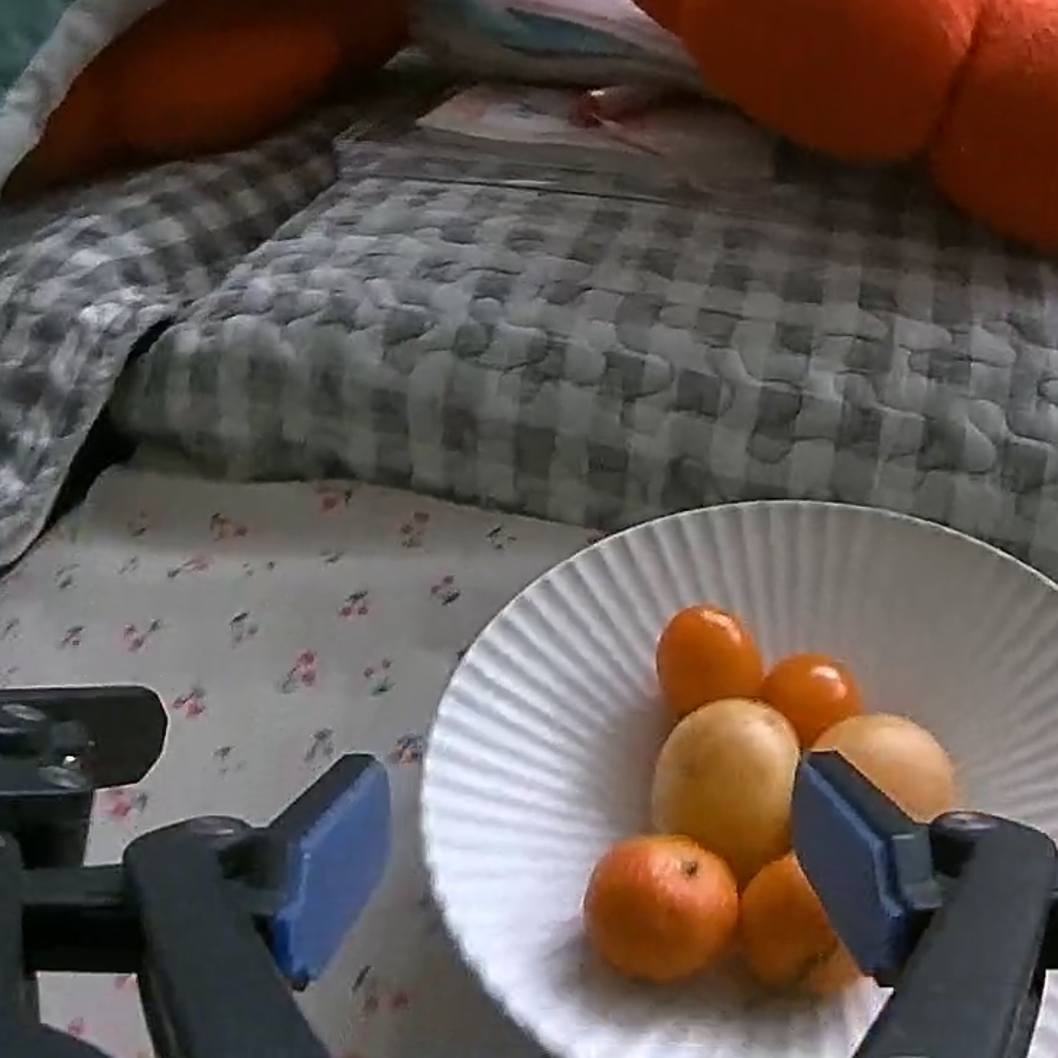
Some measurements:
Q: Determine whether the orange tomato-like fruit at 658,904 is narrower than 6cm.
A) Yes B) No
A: A)
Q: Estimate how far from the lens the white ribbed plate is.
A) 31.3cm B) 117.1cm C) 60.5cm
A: A)
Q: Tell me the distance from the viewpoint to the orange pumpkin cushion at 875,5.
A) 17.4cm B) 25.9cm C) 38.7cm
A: C)
